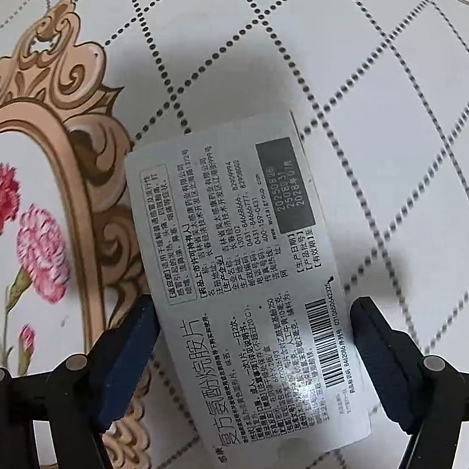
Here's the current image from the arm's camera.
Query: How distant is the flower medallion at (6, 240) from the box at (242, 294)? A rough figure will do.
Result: ~12 centimetres.
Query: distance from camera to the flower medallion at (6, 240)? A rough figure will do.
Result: ~11 centimetres.
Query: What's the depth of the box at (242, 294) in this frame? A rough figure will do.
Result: ~10 centimetres.
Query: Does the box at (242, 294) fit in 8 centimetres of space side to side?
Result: Yep.
